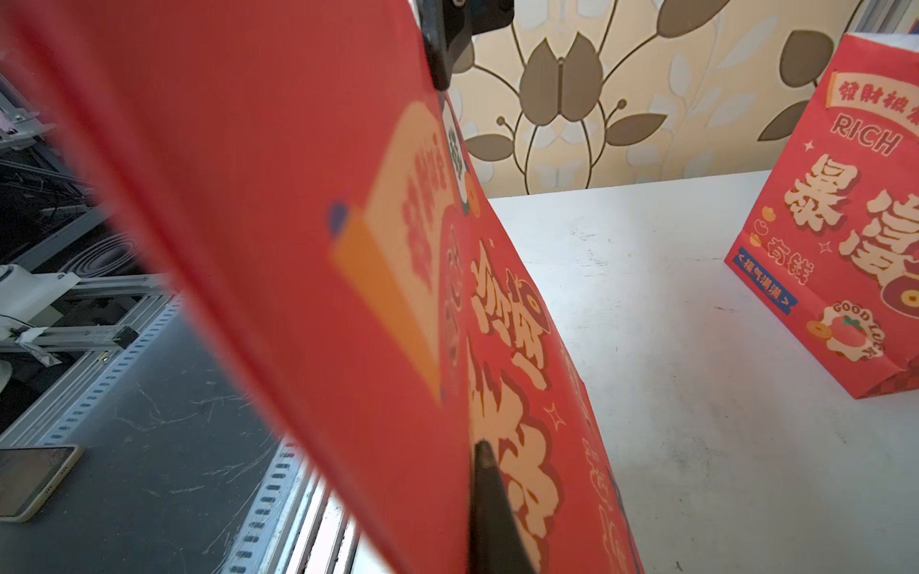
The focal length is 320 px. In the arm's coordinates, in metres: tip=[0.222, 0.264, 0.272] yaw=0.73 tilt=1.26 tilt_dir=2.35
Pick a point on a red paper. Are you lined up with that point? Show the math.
Red paper: at (824, 252)
Going straight down, the gripper lands at: (469, 464)
Error right in the picture ~ 0.348 m
Error up in the picture ~ 0.230 m
Picture right, in the arm's axes = (cos(yaw), sin(yaw)) = (cos(0.73), sin(0.73)) = (0.745, 0.667)
Picture up, in the arm's axes = (-sin(yaw), cos(yaw)) = (-0.667, 0.745)
Move = error right * picture right + error up * picture up = 0.348 * (0.745, 0.667) + 0.230 * (-0.667, 0.745) = (0.106, 0.403) m
Target = tip + move = (0.222, 0.264) + (0.106, 0.403) = (0.328, 0.667) m
Length of the move = sqrt(0.106**2 + 0.403**2) = 0.417 m
Lined up (within 0.02 m)? 0.417 >= 0.02, so no
